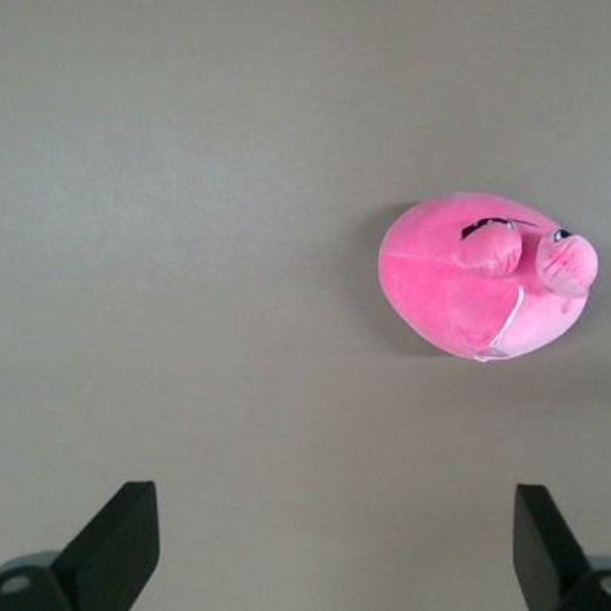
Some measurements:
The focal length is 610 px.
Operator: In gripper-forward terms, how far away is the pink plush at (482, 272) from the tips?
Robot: Roughly 29.5 centimetres ahead of the tips.
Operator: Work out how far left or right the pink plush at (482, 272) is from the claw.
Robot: Best guess: 9.1 centimetres right.
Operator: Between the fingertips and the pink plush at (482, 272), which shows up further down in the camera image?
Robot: The fingertips are further down in the camera image.
